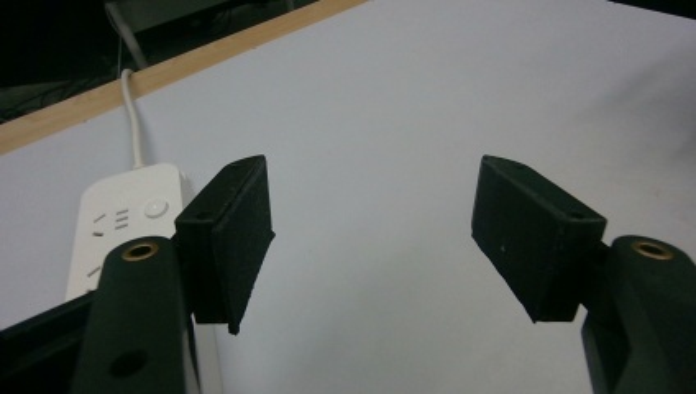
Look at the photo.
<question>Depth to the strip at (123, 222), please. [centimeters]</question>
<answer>Close to 23.0 centimeters.</answer>
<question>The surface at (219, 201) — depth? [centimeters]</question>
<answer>About 8.1 centimeters.</answer>
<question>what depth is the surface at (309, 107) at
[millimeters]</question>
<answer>Around 356 millimeters.</answer>
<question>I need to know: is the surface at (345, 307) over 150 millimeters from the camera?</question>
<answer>yes</answer>
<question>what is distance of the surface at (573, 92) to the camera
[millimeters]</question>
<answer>That's 347 millimeters.</answer>
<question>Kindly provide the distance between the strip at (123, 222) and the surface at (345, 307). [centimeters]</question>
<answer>Roughly 15.3 centimeters in a straight line.</answer>
